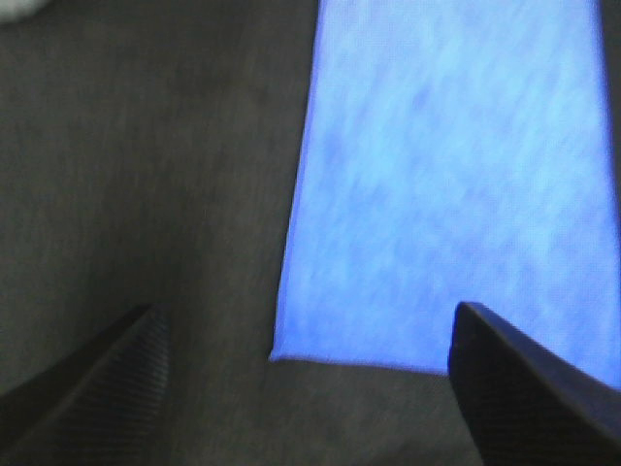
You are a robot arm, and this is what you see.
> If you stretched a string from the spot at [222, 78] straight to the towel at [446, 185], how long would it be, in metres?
0.20
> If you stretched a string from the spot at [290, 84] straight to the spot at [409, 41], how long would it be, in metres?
0.13
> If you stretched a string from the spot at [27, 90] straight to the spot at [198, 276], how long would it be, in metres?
0.14
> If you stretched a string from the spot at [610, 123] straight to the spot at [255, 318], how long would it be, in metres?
0.44
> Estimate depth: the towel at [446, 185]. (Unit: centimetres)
39
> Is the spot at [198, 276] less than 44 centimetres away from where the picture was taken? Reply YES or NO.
YES.
